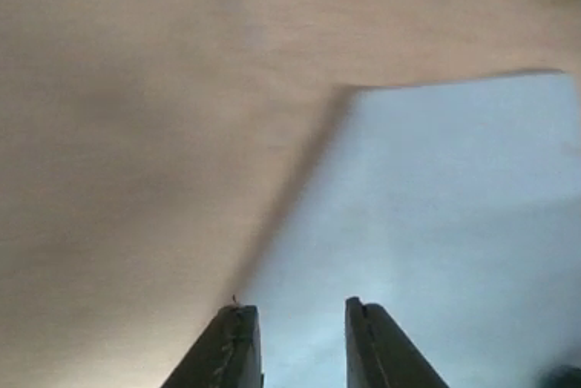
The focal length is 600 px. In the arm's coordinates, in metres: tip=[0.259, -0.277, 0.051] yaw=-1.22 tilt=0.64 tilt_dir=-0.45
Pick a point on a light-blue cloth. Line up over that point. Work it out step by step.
Light-blue cloth: at (439, 210)
Spot straight below the gripper: (217, 279)
Offset right in the picture ~ 0.060 m
Offset up in the picture ~ 0.010 m
Picture right, in the arm's axes = (cos(yaw), sin(yaw)) = (cos(-1.22), sin(-1.22)) = (0.344, -0.939)
Picture up, in the arm's axes = (-sin(yaw), cos(yaw)) = (0.939, 0.344)
Move = offset right * picture right + offset up * picture up = 0.060 * (0.344, -0.939) + 0.010 * (0.939, 0.344) = (0.030, -0.053) m
New position = tip + move = (0.259, -0.277) + (0.030, -0.053) = (0.289, -0.330) m
Distance to move = sqrt(0.030**2 + (-0.053)**2) = 0.061 m
Lined up already (within 0.02 m)? 0.061 >= 0.02, so no
